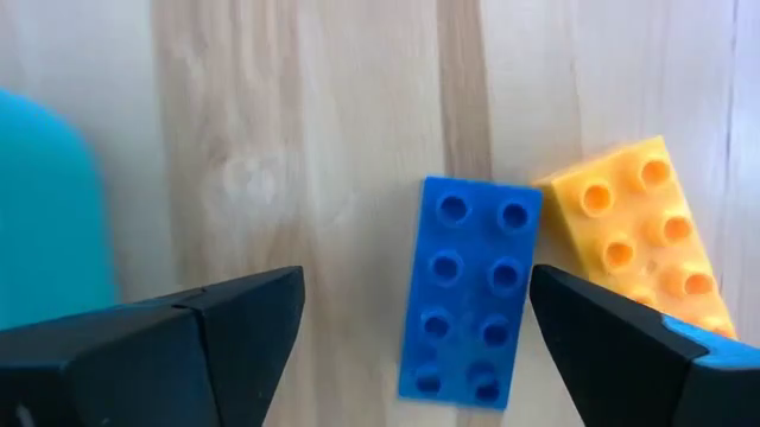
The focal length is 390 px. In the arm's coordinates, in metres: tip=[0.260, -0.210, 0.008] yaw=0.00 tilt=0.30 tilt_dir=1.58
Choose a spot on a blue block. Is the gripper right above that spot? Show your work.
Blue block: at (467, 294)
Spot straight below the gripper: (419, 283)
Error right in the picture ≈ 0.011 m
Error up in the picture ≈ 0.000 m
Picture right, in the arm's axes = (cos(yaw), sin(yaw)) = (cos(0.00), sin(0.00)) = (1.000, 0.000)
Picture up, in the arm's axes = (-sin(yaw), cos(yaw)) = (0.000, 1.000)
Move = error right × picture right + error up × picture up = 0.011 × (1.000, 0.000) + 0.000 × (0.000, 1.000) = (0.011, 0.000) m
New position = tip + move = (0.260, -0.210) + (0.011, 0.000) = (0.271, -0.210) m
Length of the move = √(0.011² + 0.000²) = 0.011 m
Lined up (within 0.02 m)? 0.011 < 0.02, so yes
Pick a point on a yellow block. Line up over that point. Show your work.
Yellow block: at (634, 237)
Spot straight below the gripper: (419, 283)
Error right in the picture ≈ 0.055 m
Error up in the picture ≈ 0.014 m
Picture right, in the arm's axes = (cos(yaw), sin(yaw)) = (cos(0.00), sin(0.00)) = (1.000, 0.000)
Picture up, in the arm's axes = (-sin(yaw), cos(yaw)) = (0.000, 1.000)
Move = error right × picture right + error up × picture up = 0.055 × (1.000, 0.000) + 0.014 × (0.000, 1.000) = (0.055, 0.014) m
New position = tip + move = (0.260, -0.210) + (0.055, 0.014) = (0.315, -0.196) m
Length of the move = √(0.055² + 0.014²) = 0.057 m
Already lined up (within 0.02 m)? 0.057 ≥ 0.02, so no
